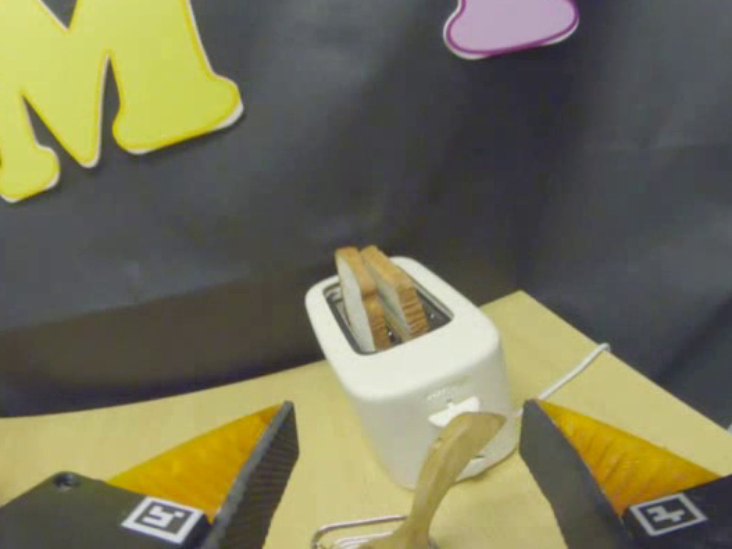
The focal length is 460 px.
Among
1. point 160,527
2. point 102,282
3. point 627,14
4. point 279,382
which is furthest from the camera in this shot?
point 279,382

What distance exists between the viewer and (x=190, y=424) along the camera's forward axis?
52.3cm

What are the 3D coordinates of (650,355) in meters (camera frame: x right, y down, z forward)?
(0.372, 0.127, 0.510)

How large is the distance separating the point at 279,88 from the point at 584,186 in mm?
357

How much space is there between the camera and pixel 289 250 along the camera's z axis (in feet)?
1.560

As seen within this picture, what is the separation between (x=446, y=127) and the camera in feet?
1.391

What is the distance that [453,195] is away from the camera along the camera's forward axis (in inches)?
18.53

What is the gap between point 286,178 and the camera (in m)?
0.436

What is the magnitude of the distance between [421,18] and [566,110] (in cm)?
19.1

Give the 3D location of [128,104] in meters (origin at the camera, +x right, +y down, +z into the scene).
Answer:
(-0.247, -0.191, 0.393)

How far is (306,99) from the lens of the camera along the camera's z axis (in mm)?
398

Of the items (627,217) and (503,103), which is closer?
(503,103)

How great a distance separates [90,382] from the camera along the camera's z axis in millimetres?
561

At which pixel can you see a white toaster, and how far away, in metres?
(406, 371), 0.291 metres

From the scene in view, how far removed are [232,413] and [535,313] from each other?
402 mm

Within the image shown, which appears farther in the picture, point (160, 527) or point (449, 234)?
point (449, 234)

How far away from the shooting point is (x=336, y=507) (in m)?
0.360

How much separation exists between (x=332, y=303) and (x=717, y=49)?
1.719 feet

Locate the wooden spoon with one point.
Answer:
(427,510)
